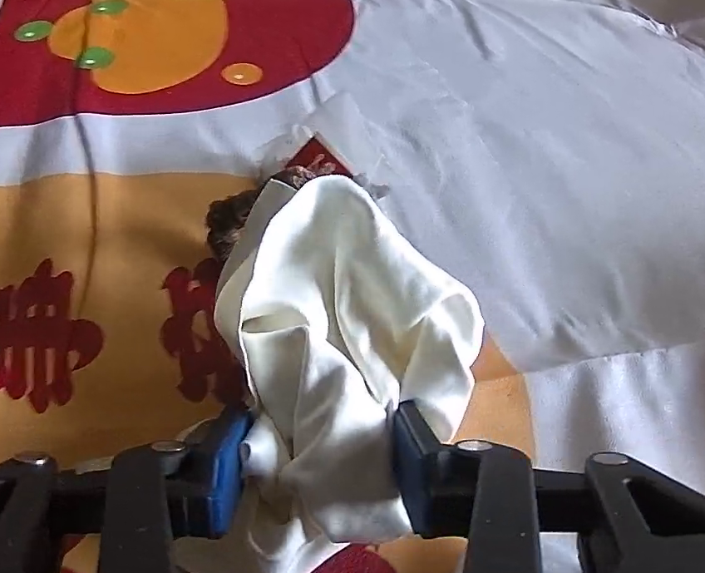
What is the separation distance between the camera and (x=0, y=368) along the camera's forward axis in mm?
160

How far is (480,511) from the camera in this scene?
0.077 metres

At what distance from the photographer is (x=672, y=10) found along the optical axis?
416 millimetres

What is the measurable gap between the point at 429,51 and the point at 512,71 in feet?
0.151

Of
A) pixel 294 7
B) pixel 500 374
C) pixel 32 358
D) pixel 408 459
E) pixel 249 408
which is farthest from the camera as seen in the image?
pixel 294 7

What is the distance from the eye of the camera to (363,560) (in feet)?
0.490

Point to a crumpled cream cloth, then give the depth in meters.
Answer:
[352, 296], 0.145 meters

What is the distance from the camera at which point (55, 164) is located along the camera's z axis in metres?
0.218

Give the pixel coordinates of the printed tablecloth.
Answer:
[576,129]

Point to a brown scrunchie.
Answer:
(228, 219)

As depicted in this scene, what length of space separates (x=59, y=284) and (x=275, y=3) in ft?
0.696

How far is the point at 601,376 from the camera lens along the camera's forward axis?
19.2 cm

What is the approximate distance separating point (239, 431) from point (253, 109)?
172 mm

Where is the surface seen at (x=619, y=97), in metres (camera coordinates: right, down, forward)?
(0.152, -0.105, 0.319)

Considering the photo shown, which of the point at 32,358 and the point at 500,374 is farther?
the point at 500,374

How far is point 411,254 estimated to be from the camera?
14.6 cm

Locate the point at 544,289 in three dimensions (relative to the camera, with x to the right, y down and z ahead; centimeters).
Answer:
(6.9, 0.1, 21.8)

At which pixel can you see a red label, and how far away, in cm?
(318, 155), 19.6 cm

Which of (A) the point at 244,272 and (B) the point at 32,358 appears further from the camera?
(B) the point at 32,358

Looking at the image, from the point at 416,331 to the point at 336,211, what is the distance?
0.113 feet

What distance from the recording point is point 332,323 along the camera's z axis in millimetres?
143
